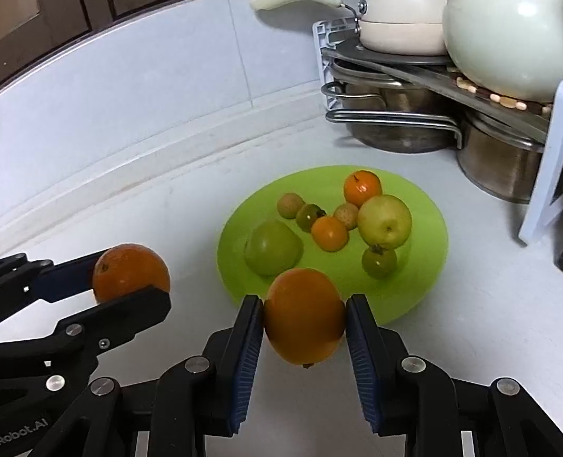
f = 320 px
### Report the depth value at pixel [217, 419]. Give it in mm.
67 millimetres

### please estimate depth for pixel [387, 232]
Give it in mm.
268 millimetres

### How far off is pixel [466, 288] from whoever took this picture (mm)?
244 millimetres

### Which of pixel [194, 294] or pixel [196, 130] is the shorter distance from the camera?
Pixel [194, 294]

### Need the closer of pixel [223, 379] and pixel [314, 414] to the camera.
Pixel [223, 379]

